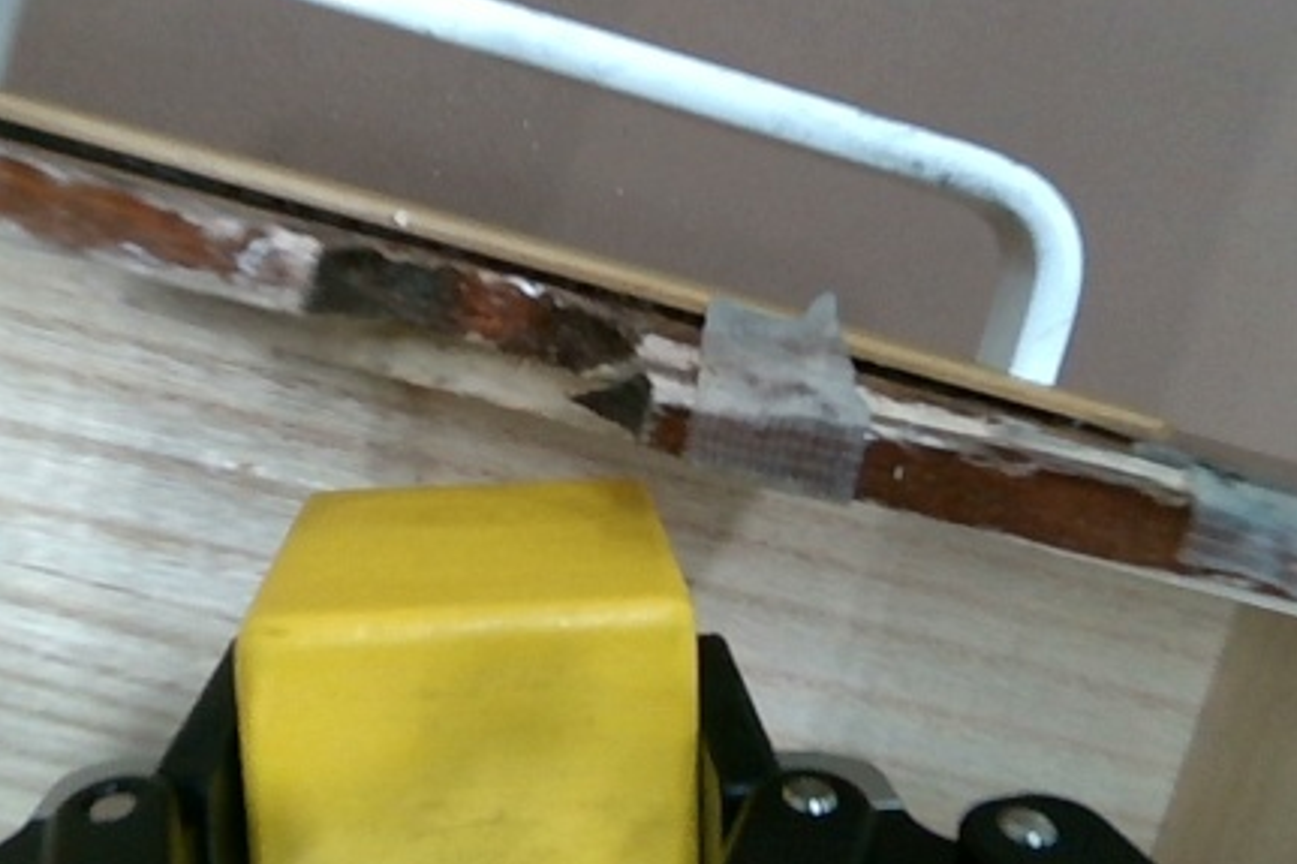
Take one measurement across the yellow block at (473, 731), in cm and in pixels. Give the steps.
Real size ≈ 4.9 cm
Opposite edges: (242, 731), (693, 731)
Size in the image = 693 − 242 = 451 px
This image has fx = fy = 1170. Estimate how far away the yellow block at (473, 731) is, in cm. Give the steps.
Distance = focal length × real size ÷ size in the image = 1170 × 4.9 ÷ 451 = 12.7 cm
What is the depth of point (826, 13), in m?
0.31
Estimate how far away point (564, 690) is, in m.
0.12
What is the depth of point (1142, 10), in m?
0.31
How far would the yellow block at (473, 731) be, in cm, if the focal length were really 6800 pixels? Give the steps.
Distance = focal length × real size ÷ size in the image = 6800 × 4.9 ÷ 451 = 73.9 cm
